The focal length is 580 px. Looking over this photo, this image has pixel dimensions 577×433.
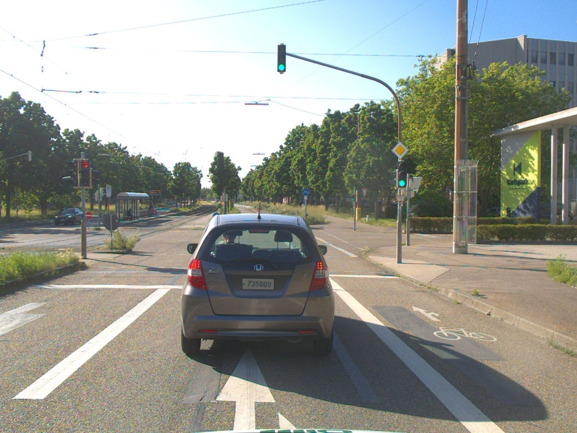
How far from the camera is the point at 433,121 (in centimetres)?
5490

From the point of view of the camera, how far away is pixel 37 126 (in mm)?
67598

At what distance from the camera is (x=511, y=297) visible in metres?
10.5

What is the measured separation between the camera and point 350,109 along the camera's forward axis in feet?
222

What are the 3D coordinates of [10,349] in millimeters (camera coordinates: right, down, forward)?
(-3119, 1416, 6468)

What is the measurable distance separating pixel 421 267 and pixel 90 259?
33.7ft

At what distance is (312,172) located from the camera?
253 feet

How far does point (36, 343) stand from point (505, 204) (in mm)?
51299

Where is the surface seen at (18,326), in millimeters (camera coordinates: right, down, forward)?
(-3645, 1418, 7792)

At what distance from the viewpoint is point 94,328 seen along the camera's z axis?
25.5 ft

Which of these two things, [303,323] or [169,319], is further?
[169,319]

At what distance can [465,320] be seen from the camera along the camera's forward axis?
895 cm

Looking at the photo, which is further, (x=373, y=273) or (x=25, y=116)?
(x=25, y=116)

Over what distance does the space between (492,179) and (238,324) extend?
2183 inches

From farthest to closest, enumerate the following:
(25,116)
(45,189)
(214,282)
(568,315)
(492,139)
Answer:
(45,189) > (25,116) > (492,139) > (568,315) > (214,282)

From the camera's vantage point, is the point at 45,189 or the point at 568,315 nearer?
the point at 568,315

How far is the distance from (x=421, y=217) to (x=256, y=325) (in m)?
39.4

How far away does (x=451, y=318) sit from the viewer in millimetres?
9159

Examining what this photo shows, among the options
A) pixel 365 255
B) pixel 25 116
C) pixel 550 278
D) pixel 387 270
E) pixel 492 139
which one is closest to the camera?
pixel 550 278

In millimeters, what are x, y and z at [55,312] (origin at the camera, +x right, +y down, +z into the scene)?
(-3568, 1402, 8852)

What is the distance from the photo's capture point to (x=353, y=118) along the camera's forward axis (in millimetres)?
67374

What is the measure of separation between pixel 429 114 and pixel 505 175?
29.6ft

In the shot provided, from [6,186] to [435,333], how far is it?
6779 cm
